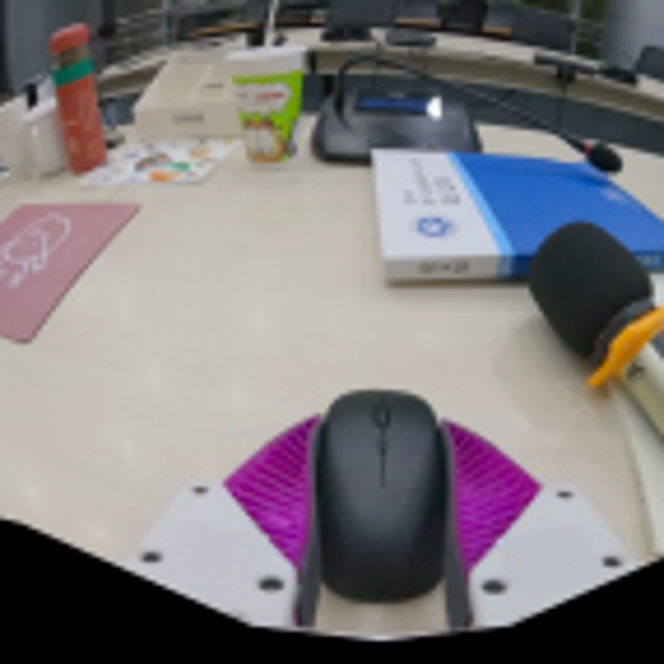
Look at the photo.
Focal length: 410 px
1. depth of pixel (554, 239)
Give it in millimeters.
215 mm
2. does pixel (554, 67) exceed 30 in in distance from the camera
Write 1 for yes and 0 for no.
1
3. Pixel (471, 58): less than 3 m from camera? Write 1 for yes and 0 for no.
1
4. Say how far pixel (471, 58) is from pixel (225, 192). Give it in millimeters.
1324 mm
